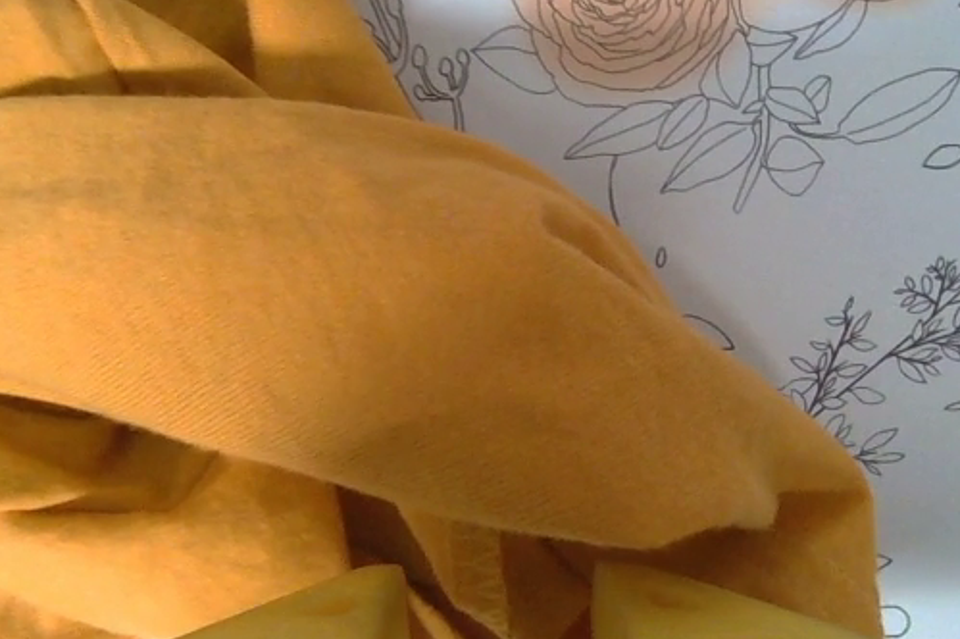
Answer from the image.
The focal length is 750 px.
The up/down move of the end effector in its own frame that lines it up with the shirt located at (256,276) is 4.0 cm up.
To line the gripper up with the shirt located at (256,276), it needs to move 2.7 cm left.
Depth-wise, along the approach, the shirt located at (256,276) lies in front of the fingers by 0.7 cm.
